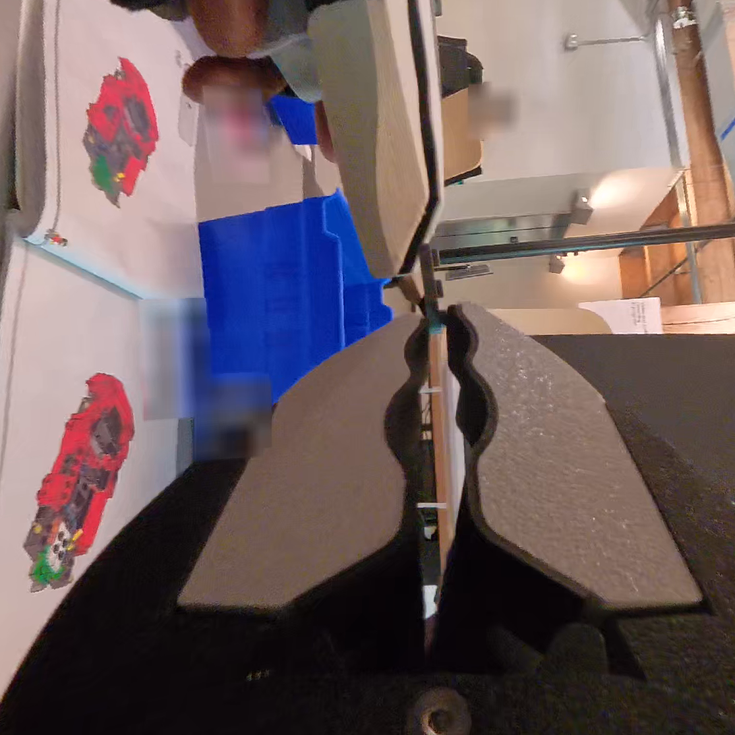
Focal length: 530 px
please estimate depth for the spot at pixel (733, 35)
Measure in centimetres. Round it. Looks like 312 centimetres.
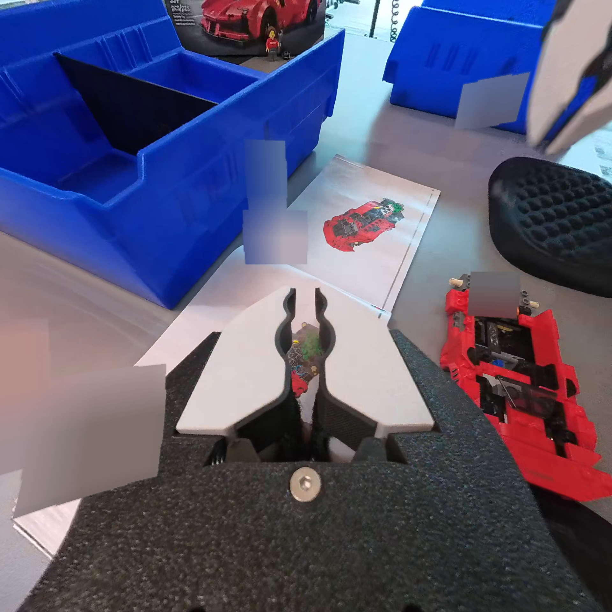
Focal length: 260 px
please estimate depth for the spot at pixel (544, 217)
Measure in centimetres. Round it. Looks like 24 centimetres.
